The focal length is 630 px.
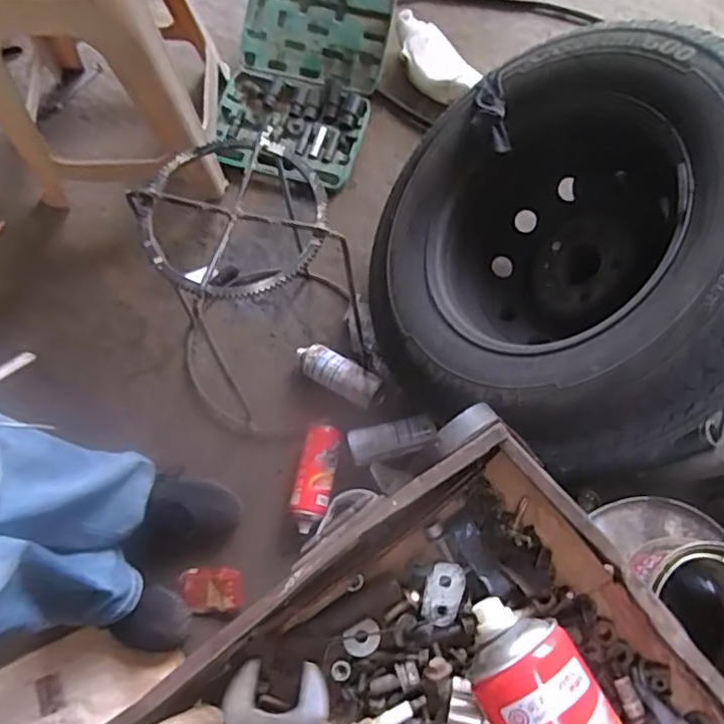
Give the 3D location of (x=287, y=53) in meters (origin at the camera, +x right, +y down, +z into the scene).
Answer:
(-0.152, -0.664, 1.439)

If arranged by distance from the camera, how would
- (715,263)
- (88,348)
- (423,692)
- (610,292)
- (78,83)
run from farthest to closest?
(78,83) → (88,348) → (610,292) → (715,263) → (423,692)

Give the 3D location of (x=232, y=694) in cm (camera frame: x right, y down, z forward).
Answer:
(-7.7, 20.1, 38.0)

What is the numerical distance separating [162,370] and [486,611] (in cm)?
99.7

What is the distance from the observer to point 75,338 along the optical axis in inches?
50.48

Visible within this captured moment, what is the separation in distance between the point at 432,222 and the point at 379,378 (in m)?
0.291

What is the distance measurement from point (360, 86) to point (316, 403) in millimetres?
722

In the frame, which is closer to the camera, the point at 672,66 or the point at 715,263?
the point at 715,263

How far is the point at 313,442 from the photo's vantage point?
1.094 m

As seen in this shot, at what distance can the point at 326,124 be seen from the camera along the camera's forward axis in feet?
4.570

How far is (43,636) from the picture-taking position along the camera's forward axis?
1130 millimetres

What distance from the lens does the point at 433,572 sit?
0.414m

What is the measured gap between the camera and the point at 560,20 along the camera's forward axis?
4.901ft

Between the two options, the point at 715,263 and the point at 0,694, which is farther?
the point at 0,694

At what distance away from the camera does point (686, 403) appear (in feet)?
2.527

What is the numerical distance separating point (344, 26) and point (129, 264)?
0.685 m

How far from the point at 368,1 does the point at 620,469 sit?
1.103m

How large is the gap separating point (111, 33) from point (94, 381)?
582mm

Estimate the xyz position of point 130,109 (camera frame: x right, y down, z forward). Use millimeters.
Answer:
(-490, -539, 1470)

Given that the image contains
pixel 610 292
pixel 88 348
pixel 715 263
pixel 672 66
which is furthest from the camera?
pixel 88 348

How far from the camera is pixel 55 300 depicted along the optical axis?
1.310 m

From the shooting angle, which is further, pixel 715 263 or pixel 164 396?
pixel 164 396

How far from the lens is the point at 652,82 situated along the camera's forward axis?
89.2 centimetres
